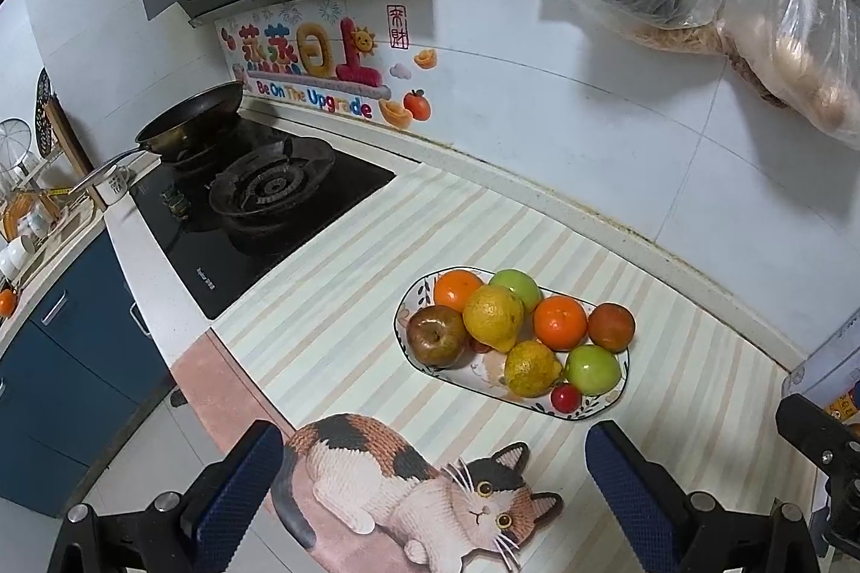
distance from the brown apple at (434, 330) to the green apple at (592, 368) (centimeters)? Best guess: 16.6cm.
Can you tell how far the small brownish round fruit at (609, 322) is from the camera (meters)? 0.361m.
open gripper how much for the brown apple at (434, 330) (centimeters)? Around 5.8cm across.
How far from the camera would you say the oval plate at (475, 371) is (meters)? Approximately 0.406m.
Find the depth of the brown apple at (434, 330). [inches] About 14.6in.
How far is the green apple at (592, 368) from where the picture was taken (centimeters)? It's roughly 35.0cm from the lens.
